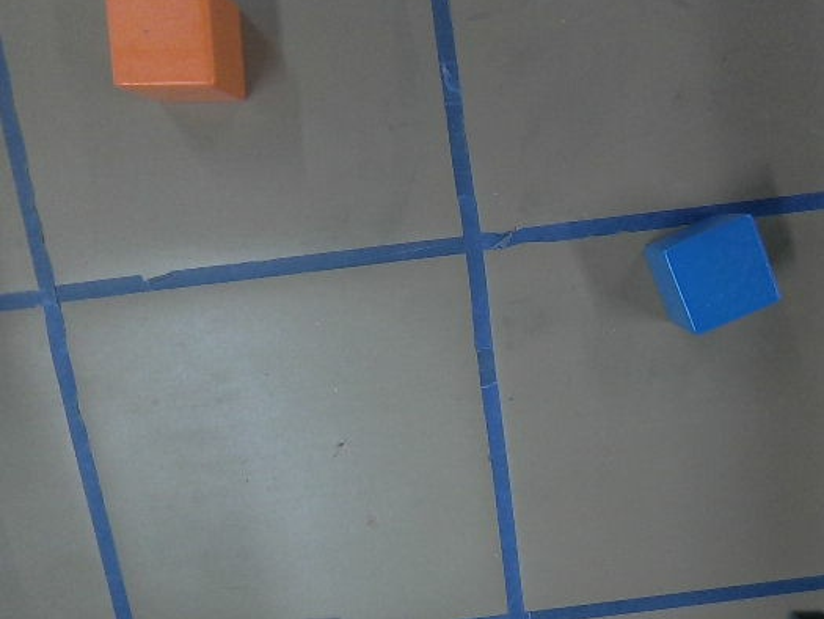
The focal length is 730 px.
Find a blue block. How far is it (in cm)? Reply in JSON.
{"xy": [713, 274], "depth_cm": 37.7}
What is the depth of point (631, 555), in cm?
46.2
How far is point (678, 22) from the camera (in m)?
0.399
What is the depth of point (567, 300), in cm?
42.8
